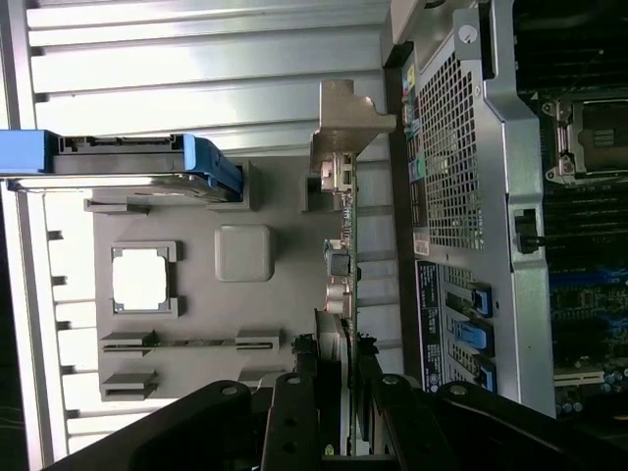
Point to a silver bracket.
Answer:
(348, 128)

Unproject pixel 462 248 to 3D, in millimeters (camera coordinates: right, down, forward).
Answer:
(87, 5, 224)

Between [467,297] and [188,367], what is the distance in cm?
23.6

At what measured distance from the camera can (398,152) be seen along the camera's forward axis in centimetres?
31.9

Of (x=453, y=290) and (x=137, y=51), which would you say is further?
(x=137, y=51)

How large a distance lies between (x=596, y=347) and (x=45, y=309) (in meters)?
0.479

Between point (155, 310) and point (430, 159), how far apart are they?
0.247 metres

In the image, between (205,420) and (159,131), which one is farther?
(159,131)

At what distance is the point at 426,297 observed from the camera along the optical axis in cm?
32.5

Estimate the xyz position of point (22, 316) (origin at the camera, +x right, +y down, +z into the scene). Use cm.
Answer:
(-25.7, 6.7, 33.8)

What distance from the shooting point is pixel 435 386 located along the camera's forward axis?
327 millimetres

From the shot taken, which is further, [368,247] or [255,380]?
[368,247]

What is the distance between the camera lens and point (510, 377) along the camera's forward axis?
180 millimetres

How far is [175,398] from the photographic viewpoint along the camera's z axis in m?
0.335

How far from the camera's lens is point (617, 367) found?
326 mm

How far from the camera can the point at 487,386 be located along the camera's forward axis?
198 mm

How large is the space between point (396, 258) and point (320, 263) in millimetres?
65

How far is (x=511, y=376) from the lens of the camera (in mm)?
179
